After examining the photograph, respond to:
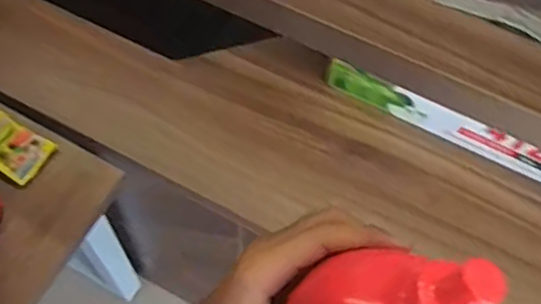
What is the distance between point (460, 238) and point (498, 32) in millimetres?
450

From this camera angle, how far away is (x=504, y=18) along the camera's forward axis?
1.421 feet

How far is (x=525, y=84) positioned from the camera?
0.435m

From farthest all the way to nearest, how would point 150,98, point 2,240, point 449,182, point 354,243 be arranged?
point 150,98
point 449,182
point 2,240
point 354,243

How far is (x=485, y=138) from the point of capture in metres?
0.831

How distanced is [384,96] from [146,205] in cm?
45.4

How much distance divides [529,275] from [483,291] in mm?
595

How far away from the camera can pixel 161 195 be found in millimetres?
1072

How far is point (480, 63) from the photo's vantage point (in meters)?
0.439

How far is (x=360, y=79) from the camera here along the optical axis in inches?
33.45

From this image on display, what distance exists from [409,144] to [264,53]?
237mm

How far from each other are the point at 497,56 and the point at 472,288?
0.714 feet

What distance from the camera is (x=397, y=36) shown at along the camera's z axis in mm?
443

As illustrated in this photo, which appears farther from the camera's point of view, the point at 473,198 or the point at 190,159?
the point at 190,159

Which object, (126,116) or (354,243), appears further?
(126,116)

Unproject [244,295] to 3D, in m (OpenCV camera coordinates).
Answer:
(-0.014, 0.076, 0.341)

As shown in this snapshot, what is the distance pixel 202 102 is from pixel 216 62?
63 mm

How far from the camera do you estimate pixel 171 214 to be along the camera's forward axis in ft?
3.599

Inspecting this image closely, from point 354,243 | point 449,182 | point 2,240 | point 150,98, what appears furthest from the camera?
point 150,98

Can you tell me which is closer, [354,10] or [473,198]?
[354,10]

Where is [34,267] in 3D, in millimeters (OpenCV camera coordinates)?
(-292, 143, 782)

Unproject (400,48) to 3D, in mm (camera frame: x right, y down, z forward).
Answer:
(89, -70, 445)

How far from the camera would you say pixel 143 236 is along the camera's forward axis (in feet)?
3.675
